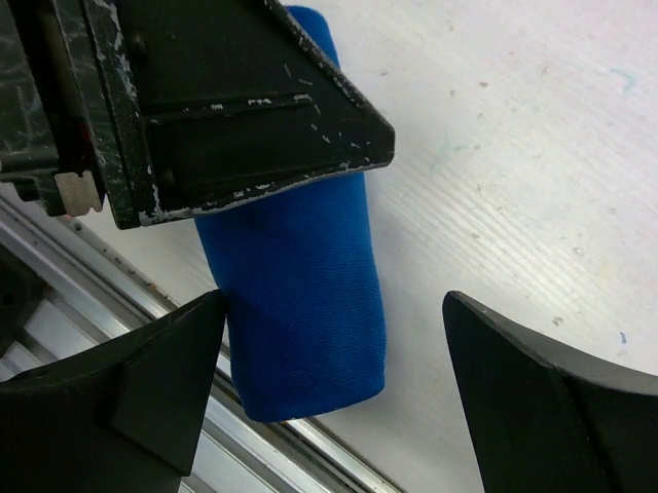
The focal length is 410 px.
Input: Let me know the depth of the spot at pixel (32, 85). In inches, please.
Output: 3.1 in
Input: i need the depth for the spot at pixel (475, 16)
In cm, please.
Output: 20.2 cm
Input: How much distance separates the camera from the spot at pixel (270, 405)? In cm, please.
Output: 14.2 cm
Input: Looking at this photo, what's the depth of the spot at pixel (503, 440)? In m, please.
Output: 0.099 m
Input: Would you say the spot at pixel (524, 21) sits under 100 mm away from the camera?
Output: No
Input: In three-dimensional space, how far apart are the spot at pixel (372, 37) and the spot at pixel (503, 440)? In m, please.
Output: 0.193 m
